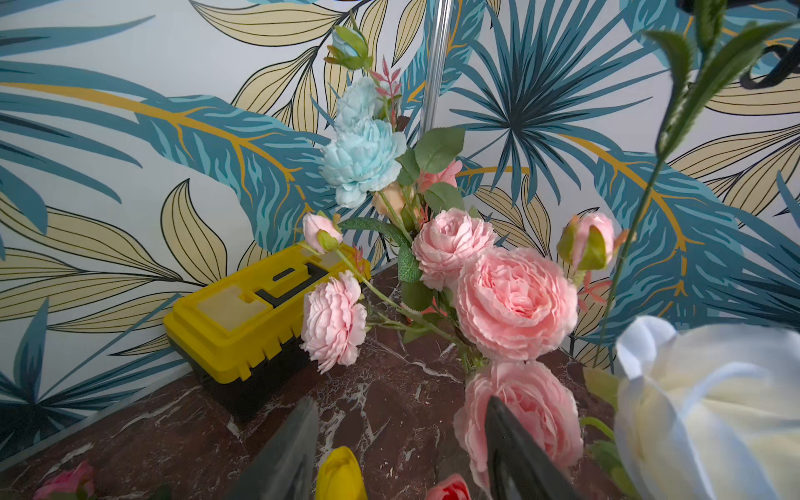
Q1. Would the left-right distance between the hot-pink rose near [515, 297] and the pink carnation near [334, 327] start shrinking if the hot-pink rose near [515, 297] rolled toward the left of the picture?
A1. Yes.

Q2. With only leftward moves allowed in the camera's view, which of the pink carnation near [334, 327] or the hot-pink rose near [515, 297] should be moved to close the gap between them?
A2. The hot-pink rose.

